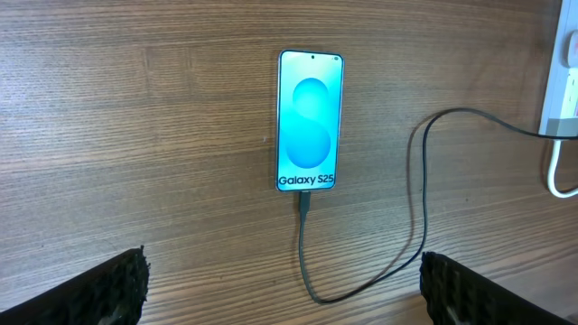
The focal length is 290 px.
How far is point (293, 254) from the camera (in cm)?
34.7
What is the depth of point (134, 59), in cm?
25.5
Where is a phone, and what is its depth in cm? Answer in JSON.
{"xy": [310, 84], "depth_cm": 30.1}
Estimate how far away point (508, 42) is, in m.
0.385
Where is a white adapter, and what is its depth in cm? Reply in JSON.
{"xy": [558, 125], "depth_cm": 41.5}
